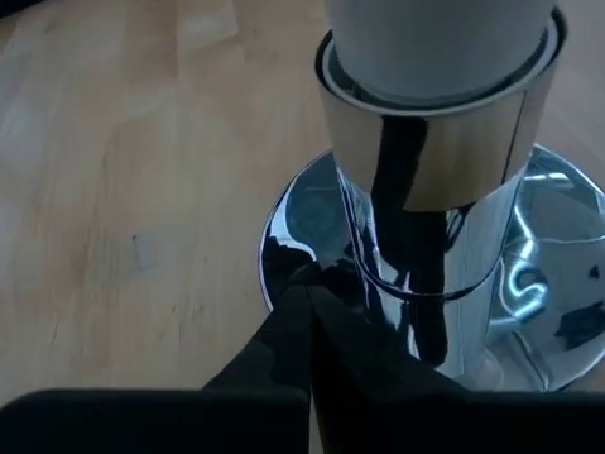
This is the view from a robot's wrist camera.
Question: The spot at [497, 27] closer than the spot at [143, 323]? (yes/no)
Answer: yes

Question: Depth estimate for the spot at [85, 166], please.
Answer: approximately 210 mm

Question: Let me know the depth of the spot at [490, 254].
Answer: approximately 86 mm

Question: Looking at this photo, what's the depth of the spot at [97, 63]?
Answer: approximately 282 mm

Question: So is the spot at [110, 190] further from the camera than 400 mm, would you say? (yes/no)
Answer: no

